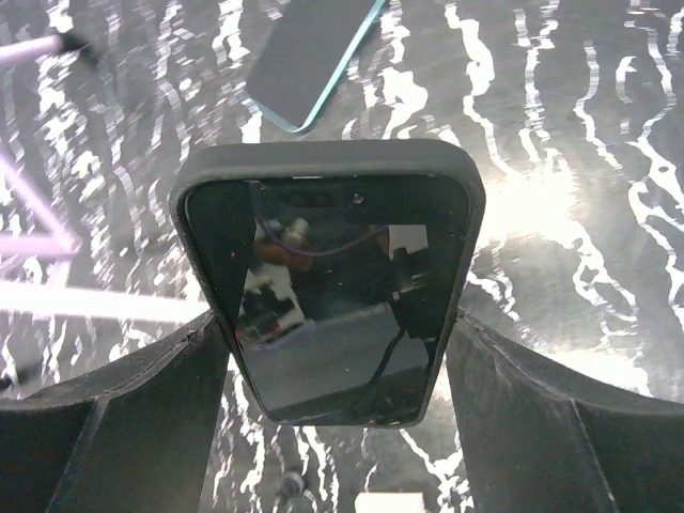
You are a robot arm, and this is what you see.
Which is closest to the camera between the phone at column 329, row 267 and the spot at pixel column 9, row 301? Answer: The phone at column 329, row 267.
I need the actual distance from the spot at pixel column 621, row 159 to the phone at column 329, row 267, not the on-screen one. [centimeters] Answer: 23.1 centimeters.
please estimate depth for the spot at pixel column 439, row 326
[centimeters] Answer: 12.8 centimeters.
